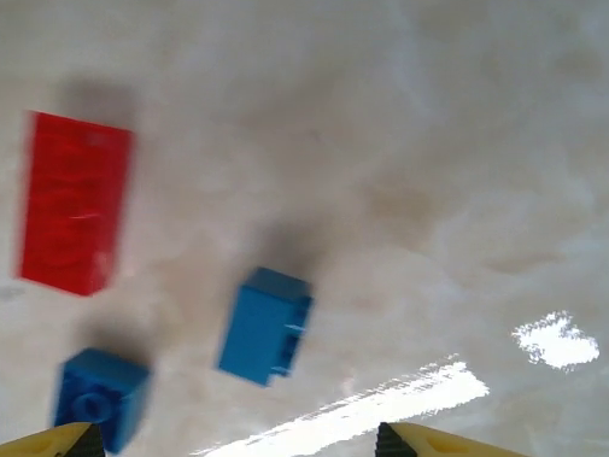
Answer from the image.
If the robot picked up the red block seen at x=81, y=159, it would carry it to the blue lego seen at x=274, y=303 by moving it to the right in the frame.
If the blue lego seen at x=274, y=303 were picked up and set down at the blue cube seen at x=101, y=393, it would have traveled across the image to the left.
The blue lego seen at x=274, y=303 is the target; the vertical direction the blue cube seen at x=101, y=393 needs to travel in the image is up.
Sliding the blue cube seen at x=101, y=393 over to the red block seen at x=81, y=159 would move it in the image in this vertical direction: up.
